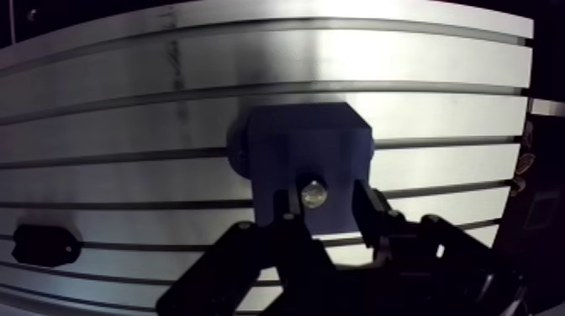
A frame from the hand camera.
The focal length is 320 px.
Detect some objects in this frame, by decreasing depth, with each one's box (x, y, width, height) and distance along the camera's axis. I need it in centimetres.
black plastic part: [12, 225, 70, 42]; 29.0 cm
blue block: [245, 103, 129, 131]; 18.5 cm

